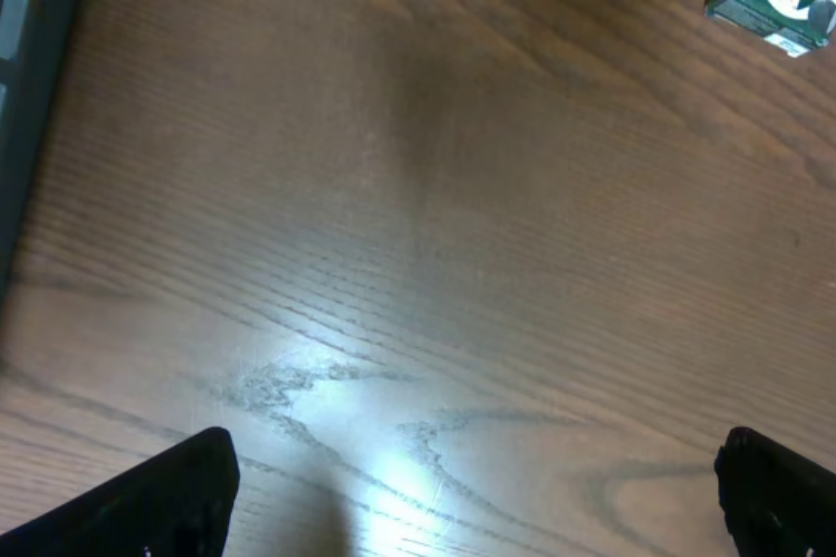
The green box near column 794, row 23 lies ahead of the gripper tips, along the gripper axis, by 0.220 m.
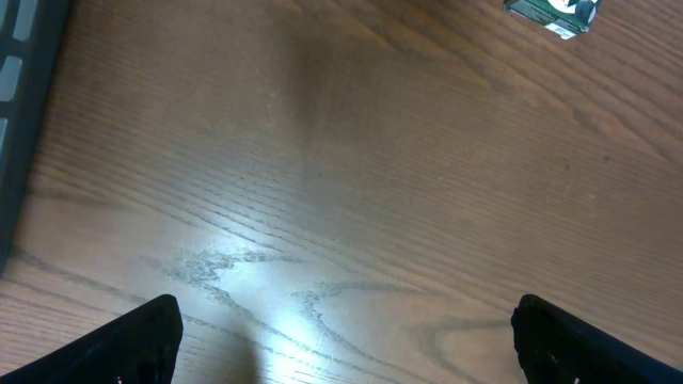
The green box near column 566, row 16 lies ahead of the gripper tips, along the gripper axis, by 0.220 m.
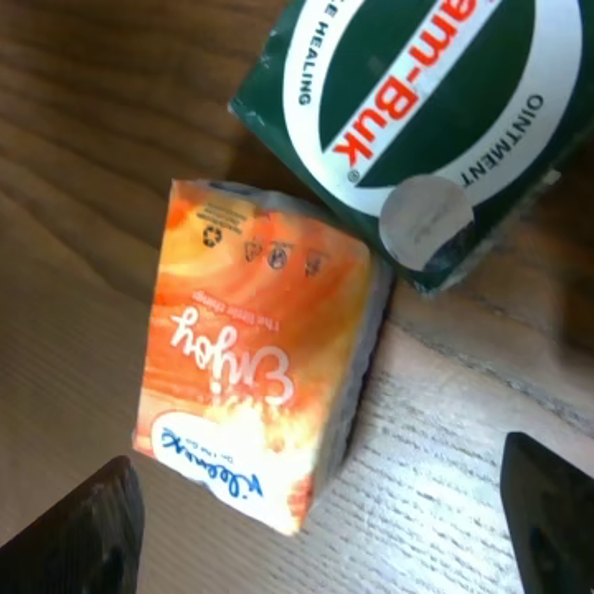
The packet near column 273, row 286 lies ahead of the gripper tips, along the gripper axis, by 0.028 m.
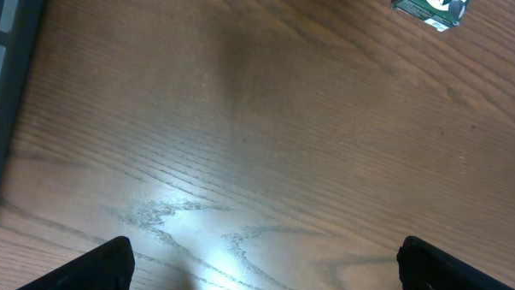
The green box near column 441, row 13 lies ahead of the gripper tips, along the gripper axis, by 0.220 m.
